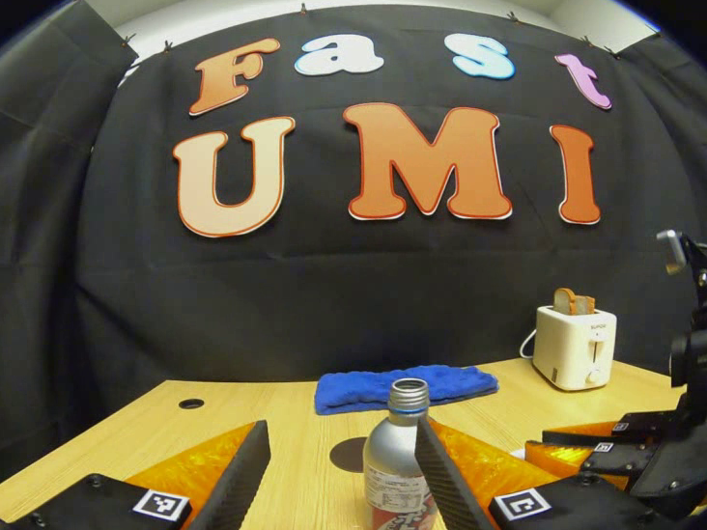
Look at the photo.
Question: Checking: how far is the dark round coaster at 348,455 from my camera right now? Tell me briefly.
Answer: I'd say 0.335 metres.

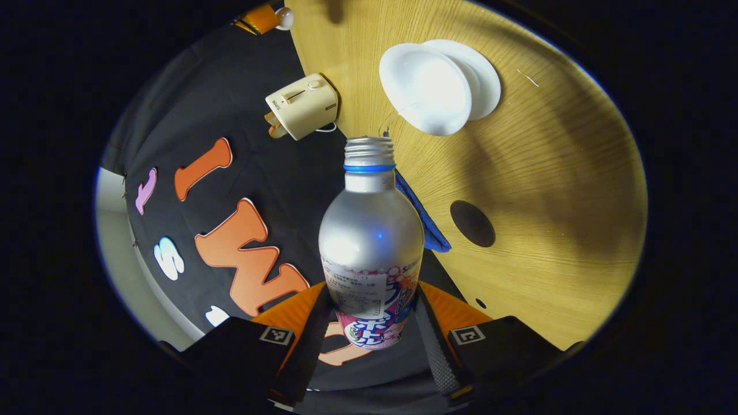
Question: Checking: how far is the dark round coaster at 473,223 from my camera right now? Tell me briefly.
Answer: I'd say 0.243 metres.

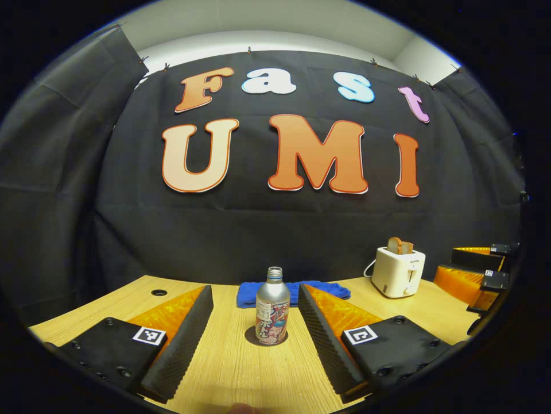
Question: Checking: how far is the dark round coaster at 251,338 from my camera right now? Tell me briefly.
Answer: I'd say 0.288 metres.

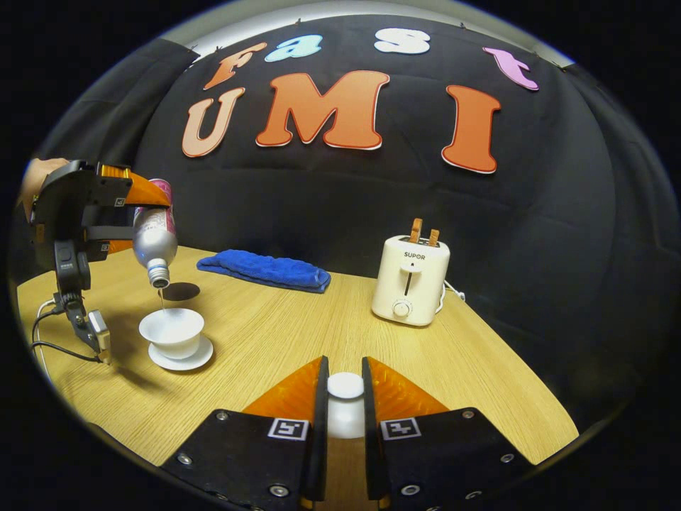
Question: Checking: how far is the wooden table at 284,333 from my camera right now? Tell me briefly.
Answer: I'd say 0.327 metres.

